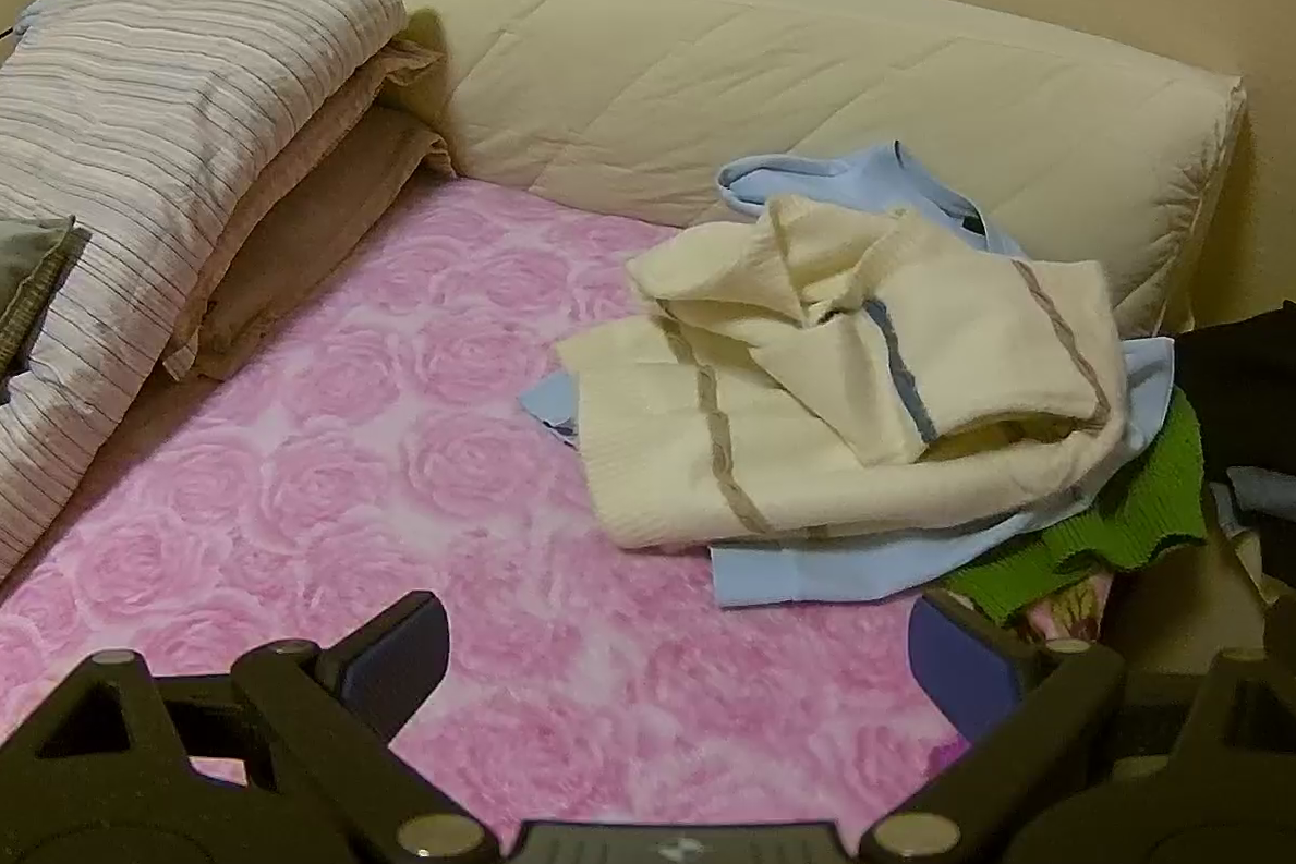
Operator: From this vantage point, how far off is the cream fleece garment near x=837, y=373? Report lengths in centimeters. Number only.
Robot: 60
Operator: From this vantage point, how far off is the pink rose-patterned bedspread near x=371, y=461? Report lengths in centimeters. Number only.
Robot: 69
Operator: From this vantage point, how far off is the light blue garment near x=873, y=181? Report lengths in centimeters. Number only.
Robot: 72
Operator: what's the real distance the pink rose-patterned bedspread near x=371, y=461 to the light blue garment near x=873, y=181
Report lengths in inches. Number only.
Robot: 20
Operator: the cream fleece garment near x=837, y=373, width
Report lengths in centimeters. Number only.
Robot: 25
